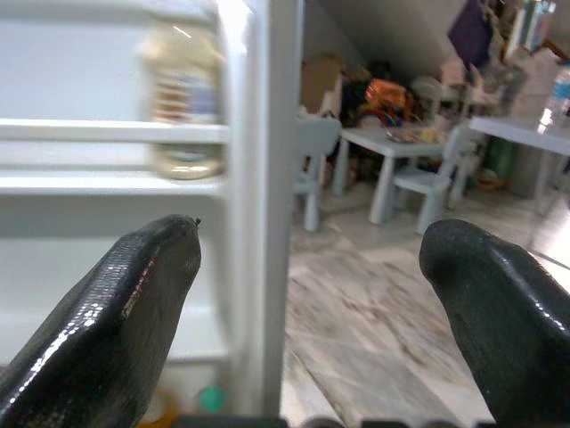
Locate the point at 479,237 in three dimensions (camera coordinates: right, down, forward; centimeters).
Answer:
(4.5, 0.5, 8.3)

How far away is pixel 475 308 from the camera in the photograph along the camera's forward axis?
78mm

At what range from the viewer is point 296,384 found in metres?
1.070

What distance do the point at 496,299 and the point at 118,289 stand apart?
0.236 ft

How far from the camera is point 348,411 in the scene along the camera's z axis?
1.019 meters

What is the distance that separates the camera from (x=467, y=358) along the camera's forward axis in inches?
3.32

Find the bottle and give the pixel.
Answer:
(185, 102)

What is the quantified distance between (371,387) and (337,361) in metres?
0.127

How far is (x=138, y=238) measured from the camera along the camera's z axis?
7.3cm

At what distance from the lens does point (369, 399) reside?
3.439ft

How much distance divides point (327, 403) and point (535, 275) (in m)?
1.102

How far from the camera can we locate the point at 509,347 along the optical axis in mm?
68

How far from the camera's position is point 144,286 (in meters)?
0.067

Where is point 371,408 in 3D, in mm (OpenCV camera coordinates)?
(243, 554, 1027)

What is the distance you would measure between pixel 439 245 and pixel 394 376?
117.1cm

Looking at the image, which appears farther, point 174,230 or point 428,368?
point 428,368

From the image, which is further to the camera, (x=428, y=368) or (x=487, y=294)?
(x=428, y=368)

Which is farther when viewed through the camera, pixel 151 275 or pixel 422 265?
pixel 422 265
